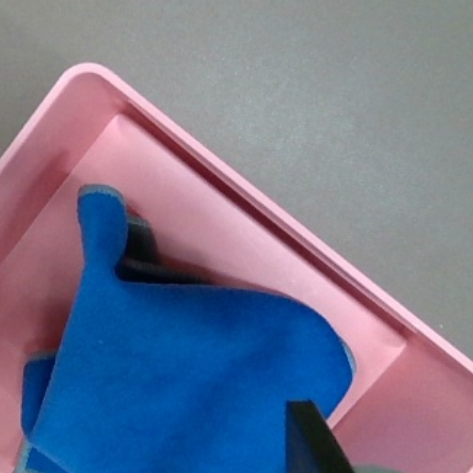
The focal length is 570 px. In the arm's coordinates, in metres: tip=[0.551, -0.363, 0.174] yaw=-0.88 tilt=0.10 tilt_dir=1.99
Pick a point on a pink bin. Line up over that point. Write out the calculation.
Pink bin: pixel (422, 414)
Spot straight below the gripper: (155, 313)
Offset right in the picture ≈ 0.133 m
Offset up in the picture ≈ -0.058 m
Picture right, in the arm's axes = (cos(yaw), sin(yaw)) = (cos(-0.88), sin(-0.88)) = (0.637, -0.771)
Picture up, in the arm's axes = (-sin(yaw), cos(yaw)) = (0.771, 0.637)
Move = offset right × picture right + offset up × picture up = 0.133 × (0.637, -0.771) + (-0.058) × (0.771, 0.637) = (0.040, -0.139) m
Goal = tip + move = (0.551, -0.363) + (0.040, -0.139) = (0.591, -0.502) m
Length of the move = √(0.040² + (-0.139)²) = 0.145 m
Already lined up (within 0.02 m)? 0.145 ≥ 0.02, so no
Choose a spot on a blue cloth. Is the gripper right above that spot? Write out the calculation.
Blue cloth: pixel (153, 414)
Spot straight below the gripper: (155, 313)
Offset right in the picture ≈ -0.006 m
Offset up in the picture ≈ -0.067 m
Picture right, in the arm's axes = (cos(yaw), sin(yaw)) = (cos(-0.88), sin(-0.88)) = (0.637, -0.771)
Picture up, in the arm's axes = (-sin(yaw), cos(yaw)) = (0.771, 0.637)
Move = offset right × picture right + offset up × picture up = -0.006 × (0.637, -0.771) + (-0.067) × (0.771, 0.637) = (-0.055, -0.038) m
Goal = tip + move = (0.551, -0.363) + (-0.055, -0.038) = (0.496, -0.401) m
Length of the move = √((-0.055)² + (-0.038)²) = 0.067 m
Lined up (within 0.02 m)? 0.067 ≥ 0.02, so no
